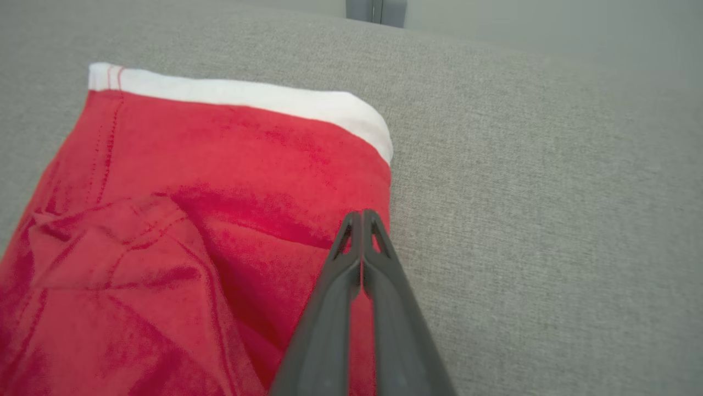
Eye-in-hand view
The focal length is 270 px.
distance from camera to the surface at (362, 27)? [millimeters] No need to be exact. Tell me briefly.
The depth is 238 millimeters.
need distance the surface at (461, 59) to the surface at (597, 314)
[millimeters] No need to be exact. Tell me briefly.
approx 195 millimeters
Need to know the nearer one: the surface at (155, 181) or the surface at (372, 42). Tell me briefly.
Going with the surface at (155, 181).
